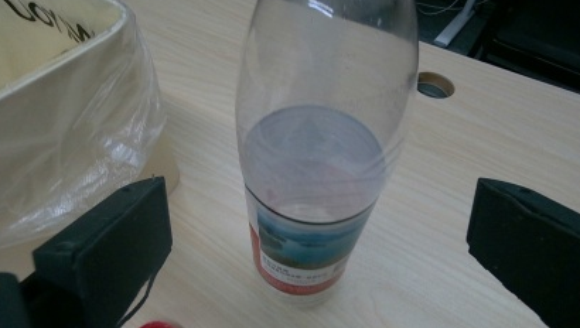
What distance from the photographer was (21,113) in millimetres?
129

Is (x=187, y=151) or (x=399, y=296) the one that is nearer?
(x=399, y=296)

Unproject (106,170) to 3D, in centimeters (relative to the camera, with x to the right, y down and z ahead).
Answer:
(-10.2, 0.4, 17.1)

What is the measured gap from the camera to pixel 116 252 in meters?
0.064

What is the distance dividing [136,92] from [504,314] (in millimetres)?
281

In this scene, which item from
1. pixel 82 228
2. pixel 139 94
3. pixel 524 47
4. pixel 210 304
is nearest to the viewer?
pixel 82 228

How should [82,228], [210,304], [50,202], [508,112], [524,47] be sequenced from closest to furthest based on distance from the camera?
[82,228], [50,202], [210,304], [508,112], [524,47]

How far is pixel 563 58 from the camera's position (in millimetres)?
779

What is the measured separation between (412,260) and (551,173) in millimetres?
177

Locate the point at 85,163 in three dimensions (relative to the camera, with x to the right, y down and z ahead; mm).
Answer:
(-112, 0, 167)

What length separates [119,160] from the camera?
0.173 meters

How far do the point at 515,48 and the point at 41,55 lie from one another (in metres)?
1.015

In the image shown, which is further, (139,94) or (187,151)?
(187,151)

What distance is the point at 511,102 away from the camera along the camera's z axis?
13.75 inches

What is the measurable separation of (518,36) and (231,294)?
1.009 metres

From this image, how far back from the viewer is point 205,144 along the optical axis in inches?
11.70

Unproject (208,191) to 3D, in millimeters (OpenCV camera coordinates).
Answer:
(-70, 24, 266)

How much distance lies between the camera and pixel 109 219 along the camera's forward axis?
0.064m

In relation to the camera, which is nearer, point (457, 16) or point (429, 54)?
point (429, 54)

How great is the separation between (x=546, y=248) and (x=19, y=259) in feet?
0.757

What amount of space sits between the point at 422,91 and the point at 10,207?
1.261 feet

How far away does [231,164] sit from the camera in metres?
0.284

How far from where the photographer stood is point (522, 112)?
1.116 feet
